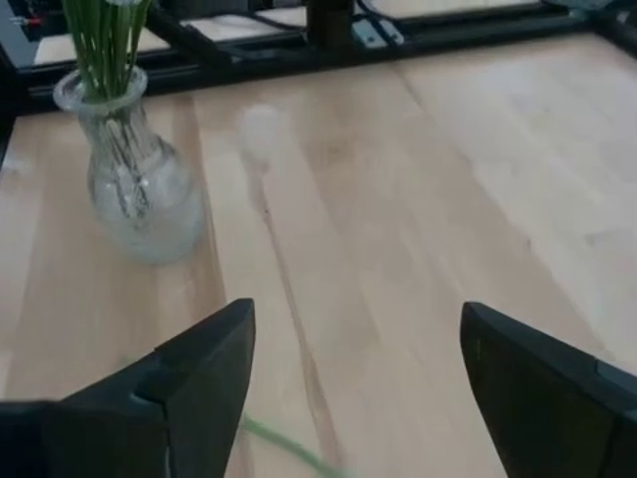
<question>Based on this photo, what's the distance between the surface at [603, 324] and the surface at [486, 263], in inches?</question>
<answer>3.4 inches</answer>
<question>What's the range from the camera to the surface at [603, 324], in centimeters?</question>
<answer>28.9 centimeters</answer>
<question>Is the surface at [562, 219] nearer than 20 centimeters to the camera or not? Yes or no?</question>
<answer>No</answer>
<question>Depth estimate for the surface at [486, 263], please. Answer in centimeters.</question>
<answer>32.3 centimeters</answer>
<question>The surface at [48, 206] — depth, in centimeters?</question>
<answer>36.5 centimeters</answer>
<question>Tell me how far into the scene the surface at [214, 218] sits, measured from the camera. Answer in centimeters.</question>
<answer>35.4 centimeters</answer>
